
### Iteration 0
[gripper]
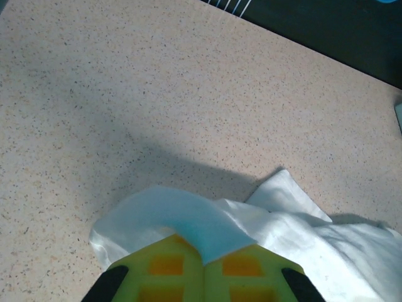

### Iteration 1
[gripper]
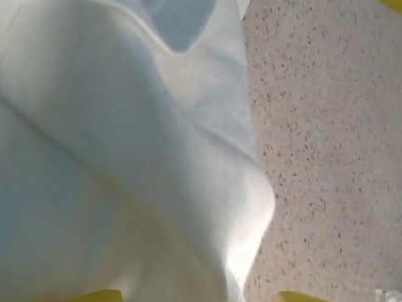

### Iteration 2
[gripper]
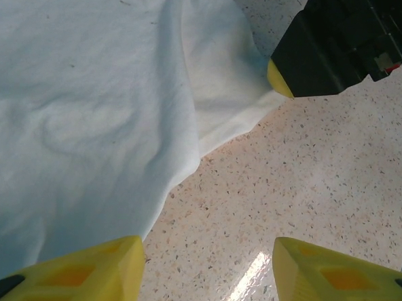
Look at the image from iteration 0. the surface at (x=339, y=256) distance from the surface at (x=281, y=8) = 46.2 cm
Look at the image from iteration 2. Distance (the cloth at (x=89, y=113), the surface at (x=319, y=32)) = 16.6 cm
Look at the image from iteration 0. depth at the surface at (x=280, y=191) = 41.8 cm
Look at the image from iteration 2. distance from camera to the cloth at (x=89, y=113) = 19.0 cm
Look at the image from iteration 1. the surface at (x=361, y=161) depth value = 27.3 cm
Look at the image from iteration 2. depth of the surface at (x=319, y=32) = 17.1 cm
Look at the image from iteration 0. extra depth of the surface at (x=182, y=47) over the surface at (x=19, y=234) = 16.0 cm
